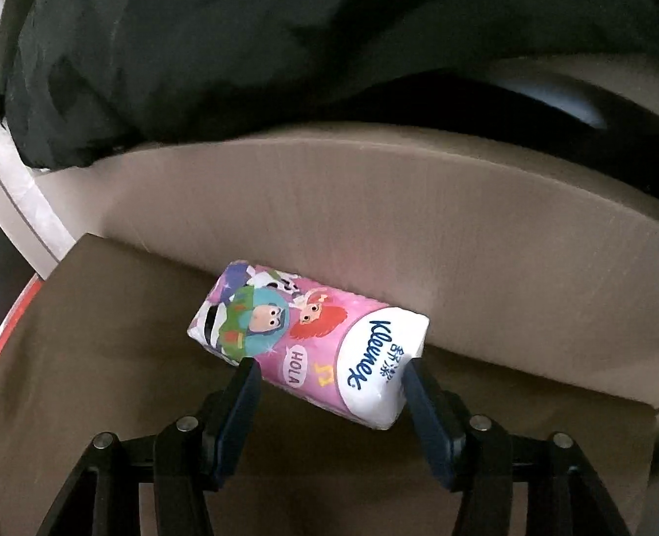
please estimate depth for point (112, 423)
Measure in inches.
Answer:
5.1
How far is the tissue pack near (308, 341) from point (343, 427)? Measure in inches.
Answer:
1.7
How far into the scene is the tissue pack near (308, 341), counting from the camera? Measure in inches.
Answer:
4.8
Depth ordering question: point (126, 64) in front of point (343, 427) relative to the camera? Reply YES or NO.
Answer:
YES.
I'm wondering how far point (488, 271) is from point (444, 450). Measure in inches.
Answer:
2.3
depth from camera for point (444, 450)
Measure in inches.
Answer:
2.5
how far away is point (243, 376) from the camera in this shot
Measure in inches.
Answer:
3.8
